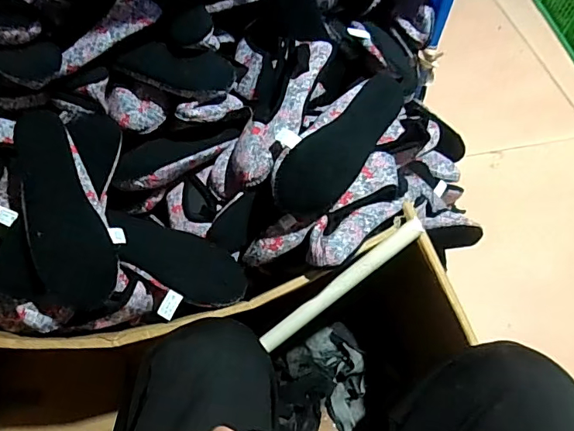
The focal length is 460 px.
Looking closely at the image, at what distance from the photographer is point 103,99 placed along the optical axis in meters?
0.72

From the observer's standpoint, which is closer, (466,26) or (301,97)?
(301,97)

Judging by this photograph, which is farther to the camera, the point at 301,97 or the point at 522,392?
the point at 301,97

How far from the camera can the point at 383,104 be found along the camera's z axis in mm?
673

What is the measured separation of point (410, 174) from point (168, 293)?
1.513 ft

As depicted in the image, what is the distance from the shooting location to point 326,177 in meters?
0.65

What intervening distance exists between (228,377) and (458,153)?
0.76m

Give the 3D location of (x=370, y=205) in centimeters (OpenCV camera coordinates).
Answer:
(11.8, -1.4, 66.0)

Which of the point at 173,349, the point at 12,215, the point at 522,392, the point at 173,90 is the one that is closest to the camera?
the point at 522,392

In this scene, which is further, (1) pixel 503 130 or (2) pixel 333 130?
(1) pixel 503 130

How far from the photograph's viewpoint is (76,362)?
875 millimetres

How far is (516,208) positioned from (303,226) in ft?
2.10

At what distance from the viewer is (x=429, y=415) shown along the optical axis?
1.466ft

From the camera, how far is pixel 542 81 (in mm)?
1338

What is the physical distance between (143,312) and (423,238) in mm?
396

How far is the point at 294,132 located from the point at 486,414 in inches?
16.30

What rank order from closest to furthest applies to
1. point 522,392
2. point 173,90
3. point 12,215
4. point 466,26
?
point 522,392 → point 12,215 → point 173,90 → point 466,26

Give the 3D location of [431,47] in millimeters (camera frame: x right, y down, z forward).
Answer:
(272, -317, 887)

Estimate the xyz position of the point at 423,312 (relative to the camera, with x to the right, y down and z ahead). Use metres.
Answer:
(0.222, 0.157, 0.765)

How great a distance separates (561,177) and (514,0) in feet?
2.43

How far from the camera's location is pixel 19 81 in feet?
2.10

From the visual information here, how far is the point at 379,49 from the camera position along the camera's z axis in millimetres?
774

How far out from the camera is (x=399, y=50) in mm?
838
